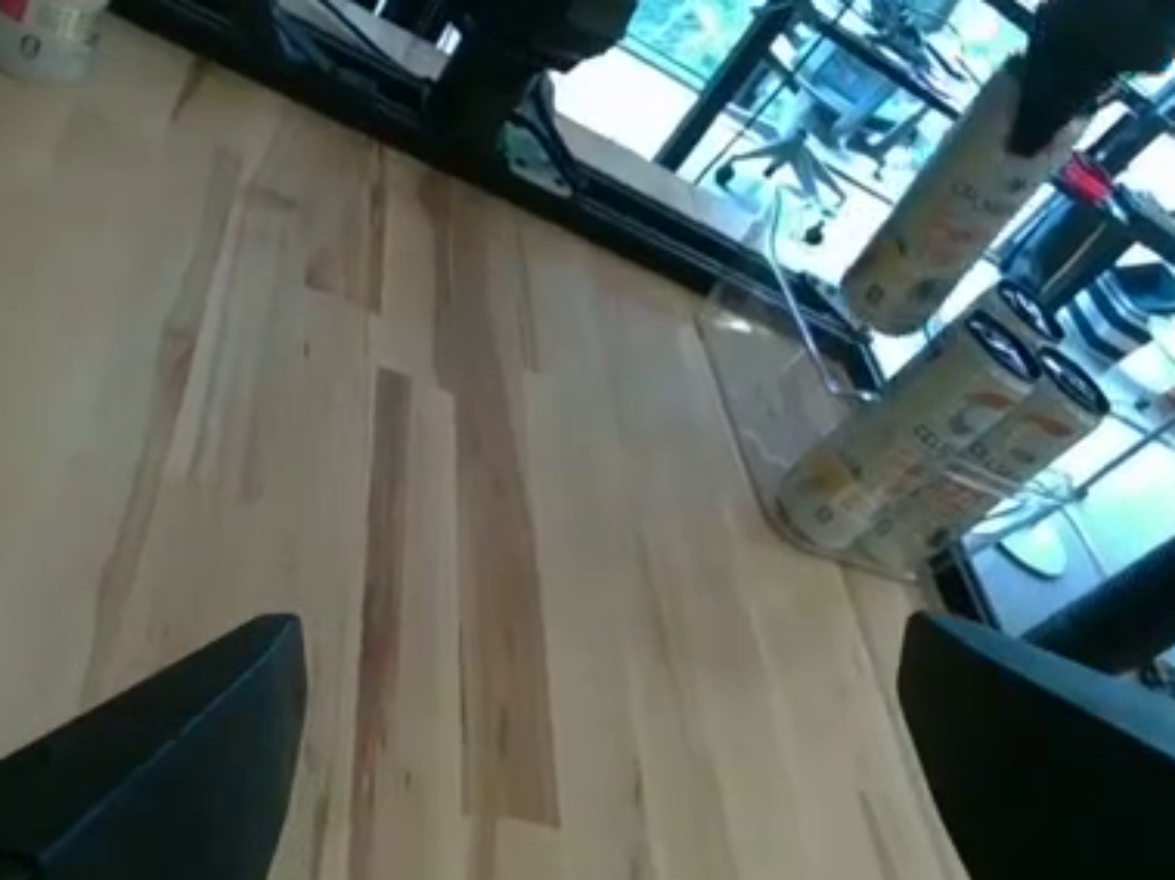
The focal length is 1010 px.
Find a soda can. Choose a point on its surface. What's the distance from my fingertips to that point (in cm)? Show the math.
Where the fingertips would meet: pixel (620, 655), depth ≈ 10.9 cm
Soda can: pixel (1055, 416), depth ≈ 56.1 cm
Ahead = object depth - fingertip depth = 56.1 - 10.9 = 45.2 cm
Right of the fingertips ≈ 28.7 cm
Down from the fingertips ≈ -5.6 cm
Straight-line distance = √(ahead² + right² + down²) = √(45.2² + 28.7² + (-5.6)²) = 53.8 cm
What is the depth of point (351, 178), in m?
0.616
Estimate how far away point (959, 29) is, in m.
2.994
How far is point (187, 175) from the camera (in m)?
0.531
